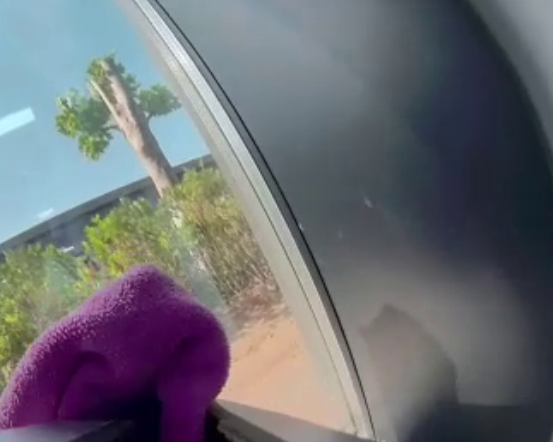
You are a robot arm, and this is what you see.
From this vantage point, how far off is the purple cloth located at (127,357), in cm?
6.9
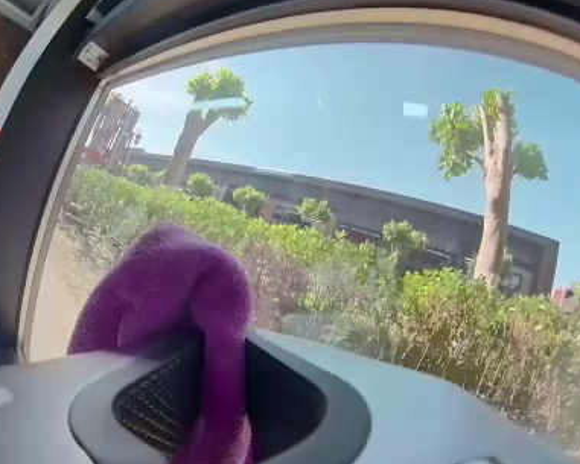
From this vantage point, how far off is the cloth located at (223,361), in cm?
9.0
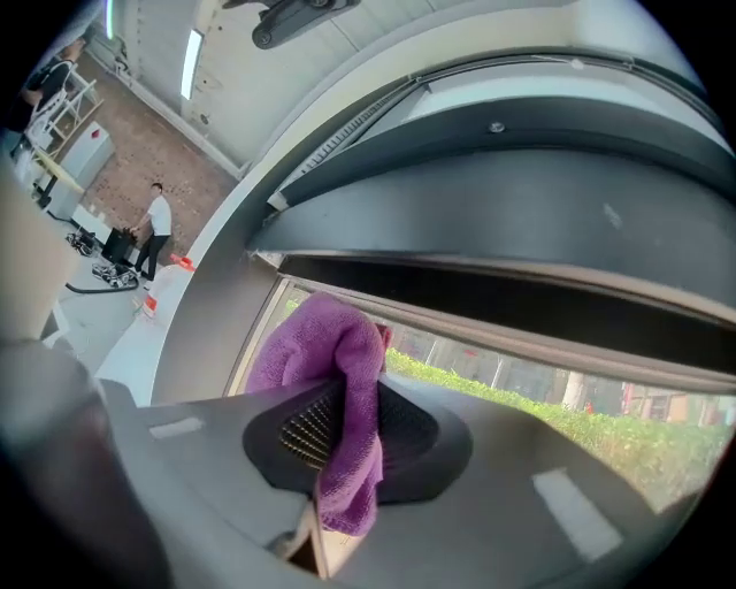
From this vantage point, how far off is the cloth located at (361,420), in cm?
9.4
